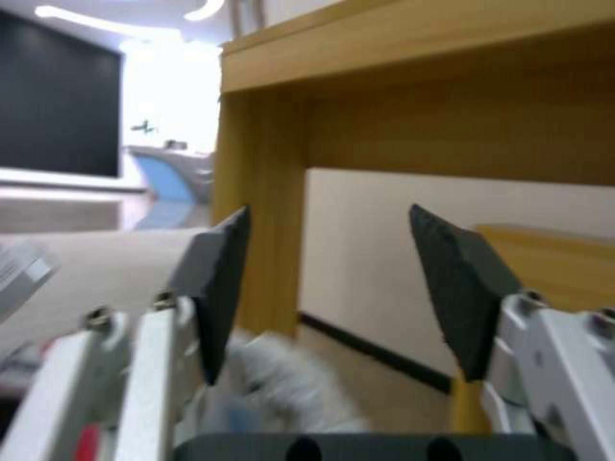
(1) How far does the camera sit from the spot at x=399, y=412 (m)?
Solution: 0.953
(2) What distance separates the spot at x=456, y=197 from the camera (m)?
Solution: 1.112
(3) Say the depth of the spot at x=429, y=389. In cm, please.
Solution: 109.1
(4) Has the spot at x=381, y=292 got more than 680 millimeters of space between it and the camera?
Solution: Yes
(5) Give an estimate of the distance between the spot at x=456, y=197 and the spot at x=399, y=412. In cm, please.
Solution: 58.9
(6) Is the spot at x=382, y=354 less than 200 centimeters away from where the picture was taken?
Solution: Yes
